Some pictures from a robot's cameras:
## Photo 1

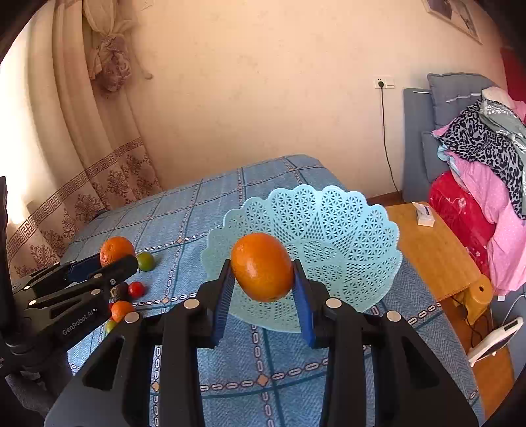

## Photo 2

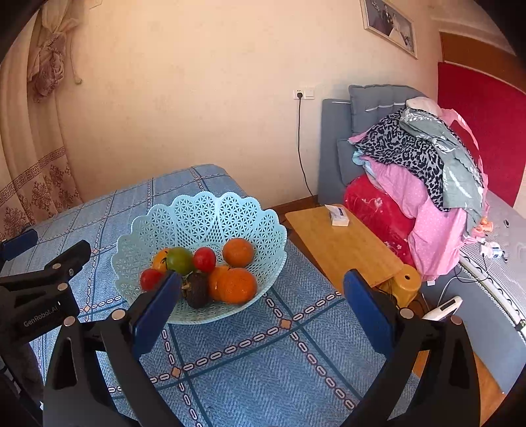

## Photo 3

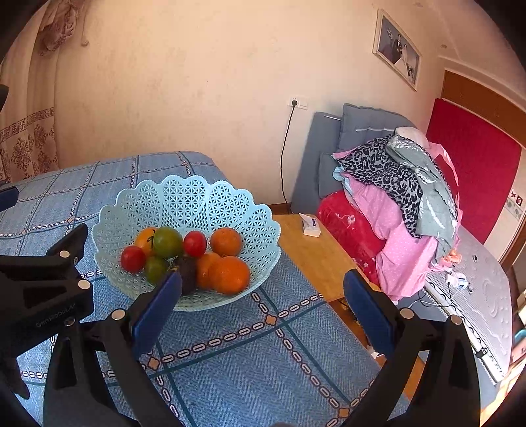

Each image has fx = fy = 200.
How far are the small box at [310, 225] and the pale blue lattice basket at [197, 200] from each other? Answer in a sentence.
Measured in 3D, the distance from the small box at [310, 225] to the pale blue lattice basket at [197, 200] is 85.1 cm.

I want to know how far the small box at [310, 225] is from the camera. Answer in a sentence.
The distance from the camera to the small box at [310, 225] comes out to 106.1 cm.

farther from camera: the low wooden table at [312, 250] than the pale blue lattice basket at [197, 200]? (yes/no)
yes

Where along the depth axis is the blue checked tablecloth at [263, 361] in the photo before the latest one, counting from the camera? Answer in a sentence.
The camera sees the blue checked tablecloth at [263, 361] in the photo before the latest one at a depth of 15.4 cm.

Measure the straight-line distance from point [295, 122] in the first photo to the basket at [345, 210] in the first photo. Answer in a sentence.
Taking depth into account, point [295, 122] in the first photo and the basket at [345, 210] in the first photo are 95.6 cm apart.

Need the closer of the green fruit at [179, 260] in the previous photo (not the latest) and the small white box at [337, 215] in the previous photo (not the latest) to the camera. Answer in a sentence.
Of the small white box at [337, 215] in the previous photo (not the latest) and the green fruit at [179, 260] in the previous photo (not the latest), the one nearer the lens is the green fruit.

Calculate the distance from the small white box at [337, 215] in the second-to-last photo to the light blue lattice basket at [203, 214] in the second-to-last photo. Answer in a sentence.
The distance of the small white box at [337, 215] in the second-to-last photo from the light blue lattice basket at [203, 214] in the second-to-last photo is about 84.9 cm.

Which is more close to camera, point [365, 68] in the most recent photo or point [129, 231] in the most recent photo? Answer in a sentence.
Point [365, 68] in the most recent photo and point [129, 231] in the most recent photo differ in depth, and the closer of them is point [129, 231] in the most recent photo.

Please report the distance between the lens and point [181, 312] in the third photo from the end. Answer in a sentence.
Looking through the camera, point [181, 312] in the third photo from the end is about 6.9 cm away.

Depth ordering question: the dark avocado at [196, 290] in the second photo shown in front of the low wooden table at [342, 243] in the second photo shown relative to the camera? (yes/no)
yes

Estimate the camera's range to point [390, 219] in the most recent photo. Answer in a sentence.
The camera is separated from point [390, 219] in the most recent photo by 93.6 cm.

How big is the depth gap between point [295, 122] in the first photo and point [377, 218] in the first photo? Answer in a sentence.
The range offset of point [295, 122] in the first photo beyond point [377, 218] in the first photo is 84.1 cm.

